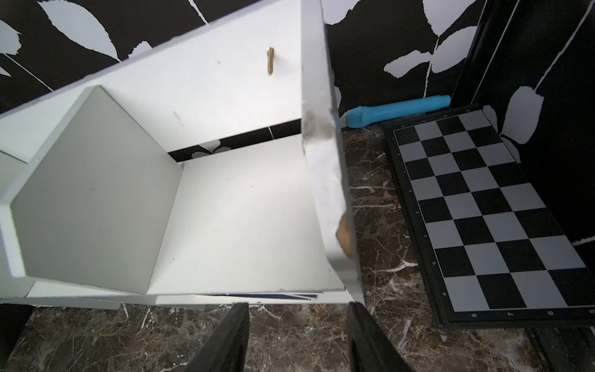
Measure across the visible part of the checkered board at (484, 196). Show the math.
Physical size ≈ 33.2 cm
Edges: (460, 114), (523, 325)
Apparent size = √((523 - 460)² + (325 - 114)²) = 220 px
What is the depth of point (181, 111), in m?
0.204
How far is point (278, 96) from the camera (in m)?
0.190
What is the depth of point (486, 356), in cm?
28.0
